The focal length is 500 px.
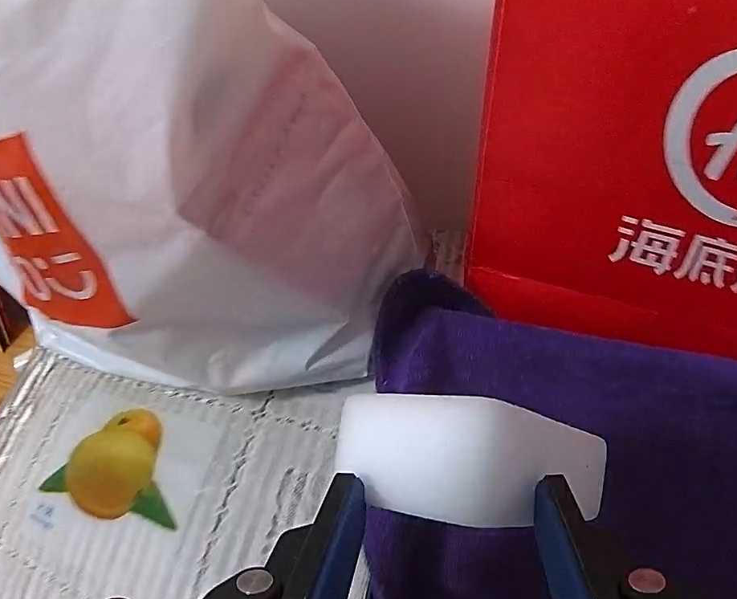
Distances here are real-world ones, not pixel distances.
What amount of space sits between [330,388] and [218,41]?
0.180 metres

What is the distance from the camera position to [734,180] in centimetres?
15.8

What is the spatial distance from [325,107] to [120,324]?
0.113 metres

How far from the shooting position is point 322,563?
76 mm

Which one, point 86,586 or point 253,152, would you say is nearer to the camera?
point 253,152

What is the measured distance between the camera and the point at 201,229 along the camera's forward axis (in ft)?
0.471

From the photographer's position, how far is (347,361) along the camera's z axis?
0.234 meters

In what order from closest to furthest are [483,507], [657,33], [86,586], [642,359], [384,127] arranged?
[483,507] → [657,33] → [86,586] → [642,359] → [384,127]

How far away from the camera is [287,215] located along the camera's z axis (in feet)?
0.564

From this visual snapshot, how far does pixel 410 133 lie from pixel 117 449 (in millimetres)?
244

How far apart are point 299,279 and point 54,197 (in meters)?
0.098

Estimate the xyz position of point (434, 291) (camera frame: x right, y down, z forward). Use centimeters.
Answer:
(3.2, -0.4, 23.9)

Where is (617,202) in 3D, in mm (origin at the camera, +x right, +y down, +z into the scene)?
(104, -44, 189)

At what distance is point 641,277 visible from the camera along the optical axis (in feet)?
0.684

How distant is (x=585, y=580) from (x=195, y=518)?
189 millimetres

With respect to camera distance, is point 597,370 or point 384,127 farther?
point 384,127

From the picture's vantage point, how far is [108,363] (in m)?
0.251

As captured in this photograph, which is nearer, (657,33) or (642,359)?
(657,33)

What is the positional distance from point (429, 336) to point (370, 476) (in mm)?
123

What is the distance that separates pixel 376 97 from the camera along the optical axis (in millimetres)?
283

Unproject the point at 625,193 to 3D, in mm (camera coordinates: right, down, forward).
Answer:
(105, -47, 184)

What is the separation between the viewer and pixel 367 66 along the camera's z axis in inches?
10.78

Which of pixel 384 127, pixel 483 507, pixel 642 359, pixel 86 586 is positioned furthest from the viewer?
pixel 384 127
